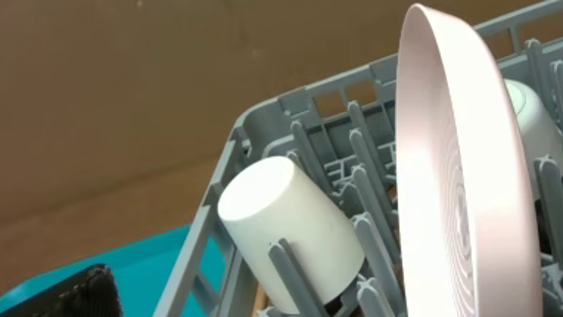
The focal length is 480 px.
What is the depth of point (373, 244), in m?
0.269
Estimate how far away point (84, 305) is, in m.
0.084
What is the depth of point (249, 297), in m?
0.319
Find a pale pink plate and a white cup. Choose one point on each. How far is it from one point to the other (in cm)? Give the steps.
Pale pink plate: pixel (485, 242), depth: about 11.6 cm
White cup: pixel (276, 207), depth: about 28.2 cm
Gap in the image plane: about 7.8 cm
Depth gap = 28.2 - 11.6 = 16.6 cm
Distance = sqrt(gap in the image plane^2 + depth gap^2) = sqrt(7.8^2 + 16.6^2) = 18.3 cm
